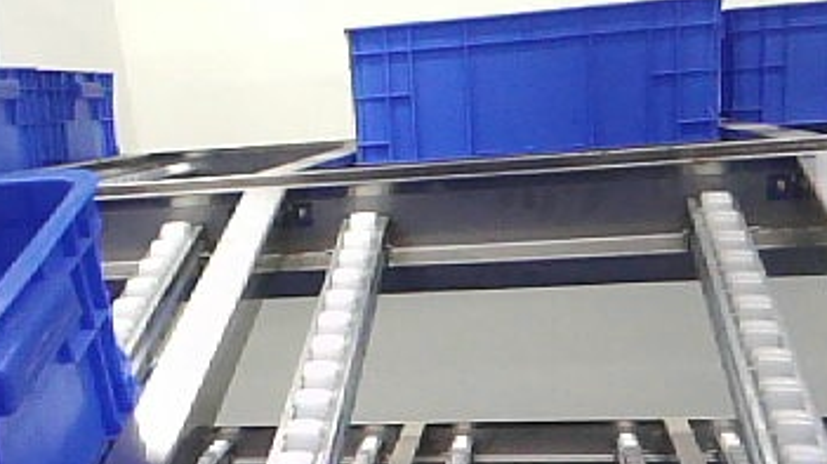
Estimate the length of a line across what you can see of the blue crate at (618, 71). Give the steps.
True size ≈ 43.2 cm
Edges: (353, 97), (720, 66)
Size in pixels = sqrt((720 - 353)^2 + (97 - 66)^2) = 368 px
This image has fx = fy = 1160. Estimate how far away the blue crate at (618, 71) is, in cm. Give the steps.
Depth = focal length * true size / size in pixels = 1160 * 43.2 / 368 = 136.2 cm
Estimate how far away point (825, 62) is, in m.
1.67
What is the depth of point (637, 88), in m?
1.39
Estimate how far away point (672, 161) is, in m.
1.03
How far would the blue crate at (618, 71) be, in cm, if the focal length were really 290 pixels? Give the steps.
Depth = focal length * true size / size in pixels = 290 * 43.2 / 368 = 34.0 cm
